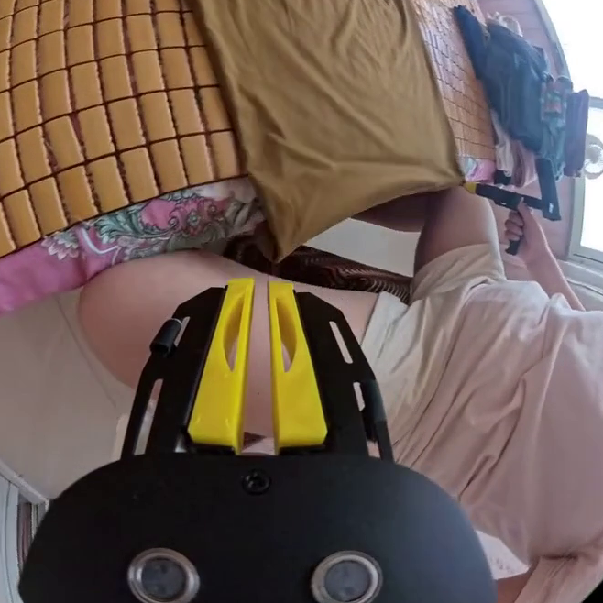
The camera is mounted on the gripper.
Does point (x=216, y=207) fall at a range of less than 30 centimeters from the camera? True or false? true
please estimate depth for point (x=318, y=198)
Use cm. I'd estimate 24.9 centimeters.
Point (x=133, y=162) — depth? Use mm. Estimated at 139 millimeters.
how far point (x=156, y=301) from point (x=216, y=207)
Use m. Around 0.094 meters, point to point.
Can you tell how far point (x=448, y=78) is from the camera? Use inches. Its depth is about 14.7 inches.
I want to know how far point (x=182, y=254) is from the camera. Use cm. About 20.4 centimeters from the camera.
